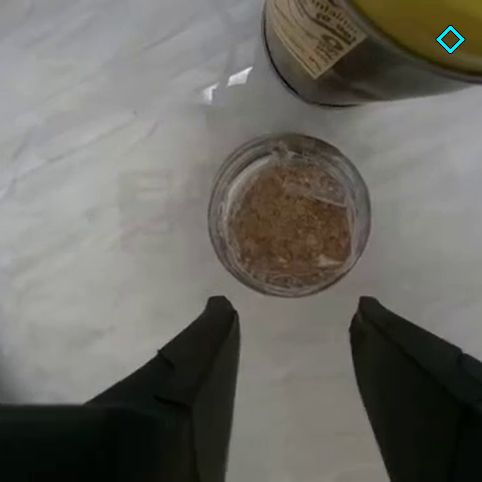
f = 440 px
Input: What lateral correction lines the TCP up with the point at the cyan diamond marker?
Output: Right by 0.9 centimetres
